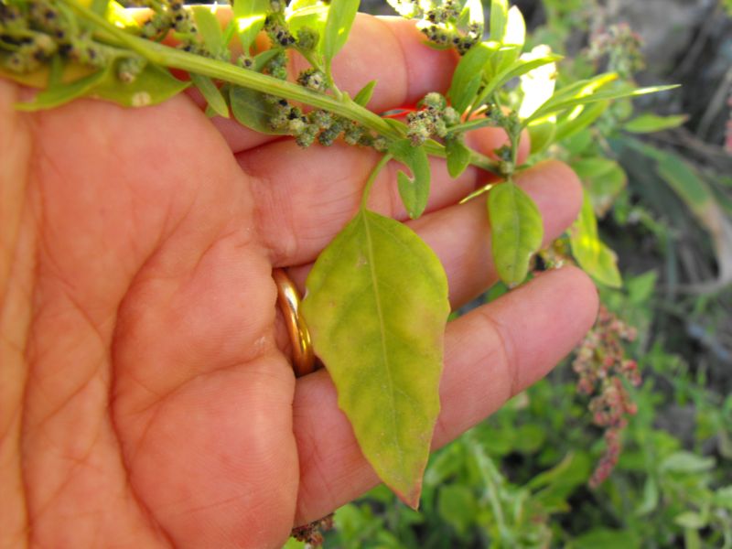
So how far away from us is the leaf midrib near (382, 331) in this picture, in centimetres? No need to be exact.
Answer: 18 cm.
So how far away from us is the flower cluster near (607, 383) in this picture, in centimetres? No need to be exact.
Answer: 20 cm.
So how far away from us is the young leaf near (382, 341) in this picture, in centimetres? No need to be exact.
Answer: 18 cm.
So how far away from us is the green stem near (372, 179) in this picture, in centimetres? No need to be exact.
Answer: 18 cm.
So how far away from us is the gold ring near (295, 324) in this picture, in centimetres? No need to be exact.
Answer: 19 cm.
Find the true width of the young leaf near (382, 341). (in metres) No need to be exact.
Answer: 0.02 m.
